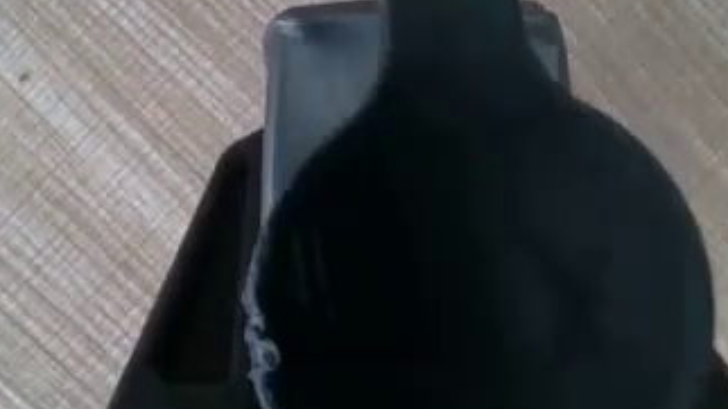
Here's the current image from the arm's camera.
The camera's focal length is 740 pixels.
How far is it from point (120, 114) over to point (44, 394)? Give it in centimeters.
7.0 centimeters

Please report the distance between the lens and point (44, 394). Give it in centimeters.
17.3 centimeters

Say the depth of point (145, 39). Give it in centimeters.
16.9 centimeters

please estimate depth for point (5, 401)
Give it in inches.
6.8 inches

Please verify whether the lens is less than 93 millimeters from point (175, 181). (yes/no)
No

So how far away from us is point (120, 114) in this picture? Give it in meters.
0.169 meters

